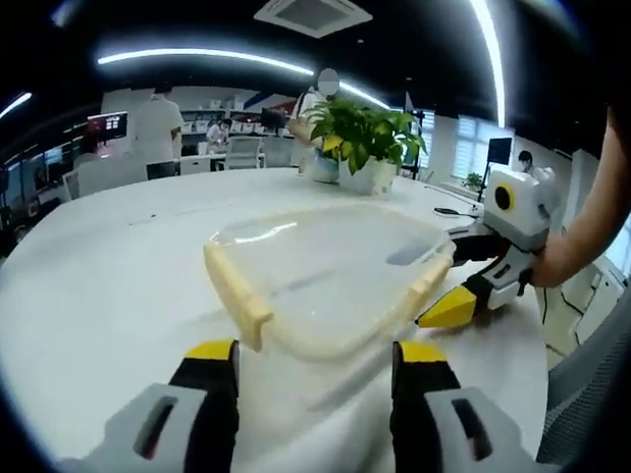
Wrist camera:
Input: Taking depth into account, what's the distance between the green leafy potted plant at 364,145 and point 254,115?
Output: 18 ft
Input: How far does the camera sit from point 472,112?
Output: 12 ft
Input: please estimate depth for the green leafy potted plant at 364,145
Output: 2 ft
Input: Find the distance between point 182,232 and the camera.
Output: 1 ft
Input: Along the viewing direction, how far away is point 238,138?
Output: 8 ft
